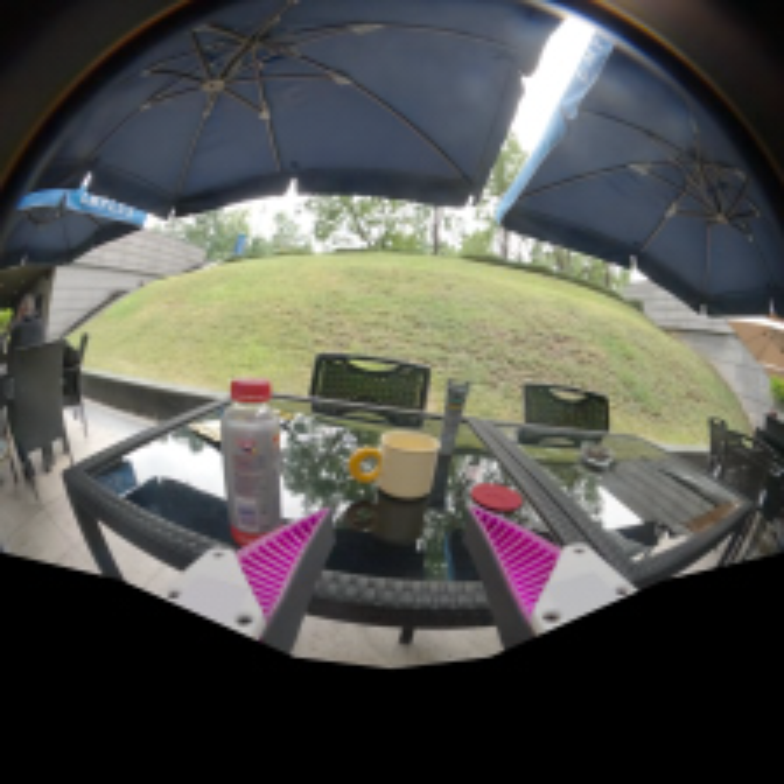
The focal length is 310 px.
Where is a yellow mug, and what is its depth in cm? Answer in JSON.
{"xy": [407, 460], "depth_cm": 41.9}
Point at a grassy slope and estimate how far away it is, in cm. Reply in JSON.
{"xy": [495, 327], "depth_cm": 396.2}
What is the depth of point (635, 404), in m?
3.372
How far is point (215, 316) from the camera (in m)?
3.833
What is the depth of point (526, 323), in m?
4.050
